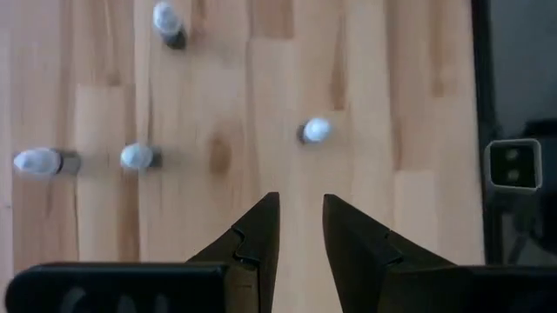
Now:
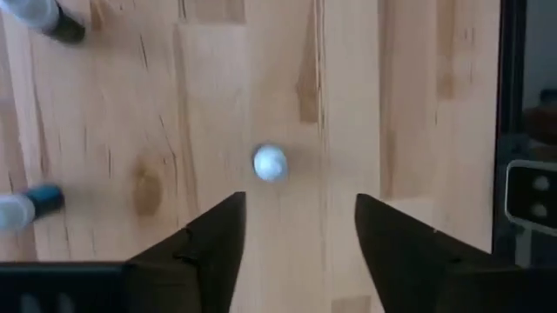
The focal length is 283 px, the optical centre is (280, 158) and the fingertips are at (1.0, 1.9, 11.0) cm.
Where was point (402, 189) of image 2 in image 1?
[409, 163]
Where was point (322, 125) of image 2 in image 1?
[349, 113]
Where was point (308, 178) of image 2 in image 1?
[338, 151]
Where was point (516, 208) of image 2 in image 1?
[497, 176]
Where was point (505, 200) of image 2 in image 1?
[489, 173]
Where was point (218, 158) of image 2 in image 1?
[273, 133]
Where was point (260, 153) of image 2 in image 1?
[303, 130]
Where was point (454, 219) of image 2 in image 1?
[451, 188]
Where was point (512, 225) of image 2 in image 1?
[496, 191]
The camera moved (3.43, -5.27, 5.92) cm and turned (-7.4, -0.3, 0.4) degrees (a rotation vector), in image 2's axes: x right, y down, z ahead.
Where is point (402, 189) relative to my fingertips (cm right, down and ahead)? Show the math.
Match in image 1: (409, 163)
Lens distortion: small
Corrected for the turn = (409, 163) rotated by (7.4, 0.3, -0.4) degrees = (412, 125)
Parallax in y = 125 - 189 = -64 px
Pixels from centre = 125 - 158 = -33 px
Depth = (focal length * move down - pixels from centre * move ahead) / parallax = (283 * (-5.27) - (-33) * 5.92) / (-64) = (-1491.41 - (-195.36)) / (-64) = -1296.05 / (-64) = 20.3 cm
Right of the camera = (x - centre x) * depth / focal length = (402 - 280) * 20.3 / 283 = 8.8 cm
Down from the camera = (y - centre y) * depth / focal length = (189 - 158) * 20.3 / 283 = 2.2 cm
From the fingertips = (right, down, depth) - fingertips = (8.8, 2.2, 20.3) - (1.0, 1.9, 11.0) = (7.8, 0.3, 9.3) cm
Between the fingers? no
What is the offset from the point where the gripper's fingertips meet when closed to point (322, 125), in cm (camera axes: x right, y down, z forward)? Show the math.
Match in image 1: (349, 113)
Lens distortion: small
Corrected for the turn = (349, 113) rotated by (7.4, 0.3, -0.4) degrees = (352, 74)
Parallax in y = 74 - 125 = -51 px
Pixels from centre = 74 - 158 = -84 px
Depth = (focal length * move down - pixels from centre * move ahead) / parallax = (283 * (-5.27) - (-84) * 5.92) / (-51) = (-1491.41 - (-497.28)) / (-51) = -994.13 / (-51) = 19.5 cm
Right of the camera = (x - centre x) * depth / focal length = (322 - 280) * 19.5 / 283 = 2.9 cm
Down from the camera = (y - centre y) * depth / focal length = (125 - 158) * 19.5 / 283 = -2.3 cm
From the fingertips = (right, down, depth) - fingertips = (2.9, -2.3, 19.5) - (1.0, 1.9, 11.0) = (1.9, -4.2, 8.5) cm
Between the fingers? no
